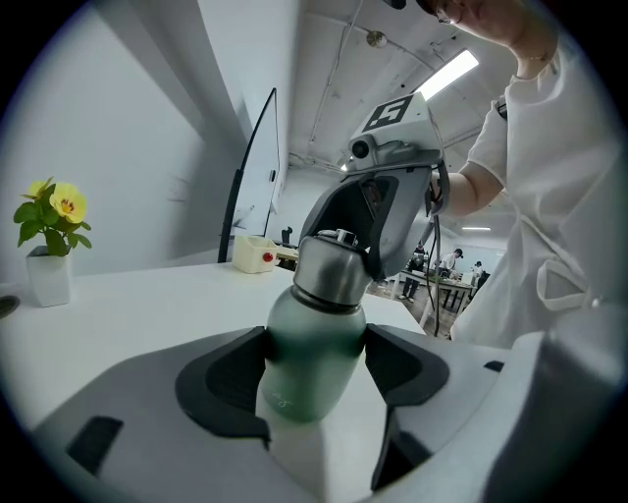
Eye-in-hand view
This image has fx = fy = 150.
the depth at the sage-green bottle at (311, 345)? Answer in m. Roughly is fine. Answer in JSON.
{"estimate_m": 0.08}

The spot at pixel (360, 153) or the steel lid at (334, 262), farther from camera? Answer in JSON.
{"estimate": "spot at pixel (360, 153)"}

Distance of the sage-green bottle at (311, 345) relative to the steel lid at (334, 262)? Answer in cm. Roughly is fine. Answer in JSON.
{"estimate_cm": 5}

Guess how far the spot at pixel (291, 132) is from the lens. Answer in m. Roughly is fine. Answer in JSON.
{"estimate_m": 2.96}

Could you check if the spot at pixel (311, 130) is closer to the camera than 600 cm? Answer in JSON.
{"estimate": true}

